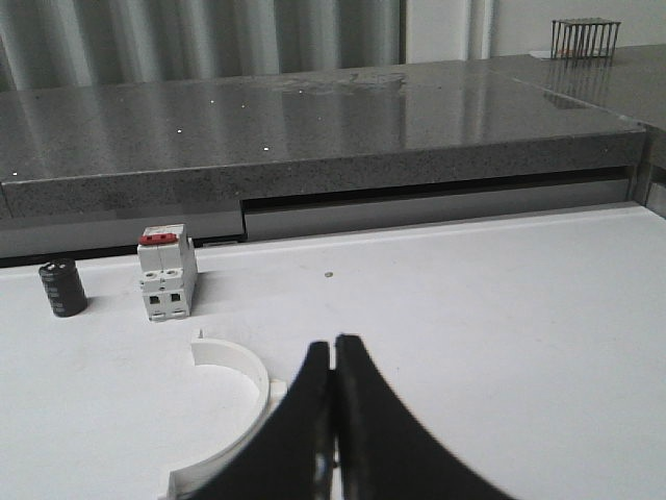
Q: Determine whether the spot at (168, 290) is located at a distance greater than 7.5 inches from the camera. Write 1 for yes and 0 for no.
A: 1
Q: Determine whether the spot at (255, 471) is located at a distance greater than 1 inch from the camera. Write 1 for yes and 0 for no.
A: 1
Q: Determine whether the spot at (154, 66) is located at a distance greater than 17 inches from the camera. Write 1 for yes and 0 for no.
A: 1
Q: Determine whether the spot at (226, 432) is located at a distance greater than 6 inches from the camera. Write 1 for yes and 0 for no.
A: 1
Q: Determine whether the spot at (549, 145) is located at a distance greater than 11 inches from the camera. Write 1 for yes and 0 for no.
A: 1
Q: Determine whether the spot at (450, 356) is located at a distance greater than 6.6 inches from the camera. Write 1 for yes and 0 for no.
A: 1
